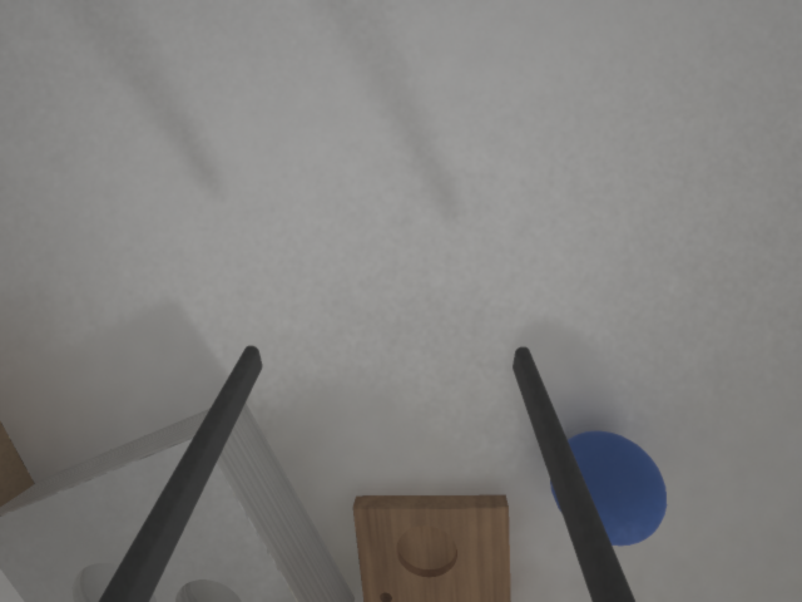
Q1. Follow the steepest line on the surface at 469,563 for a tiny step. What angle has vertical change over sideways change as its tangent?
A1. 0 degrees.

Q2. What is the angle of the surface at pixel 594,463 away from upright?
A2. 27 degrees.

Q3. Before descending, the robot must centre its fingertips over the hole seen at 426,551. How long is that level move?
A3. 10.5 centimeters.

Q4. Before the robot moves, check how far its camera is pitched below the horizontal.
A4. 77 degrees.

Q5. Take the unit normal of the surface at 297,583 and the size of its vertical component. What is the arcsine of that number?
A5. 0 degrees.

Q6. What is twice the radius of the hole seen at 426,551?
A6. 2.8 centimeters.

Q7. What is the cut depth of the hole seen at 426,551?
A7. 0.4 centimeters.

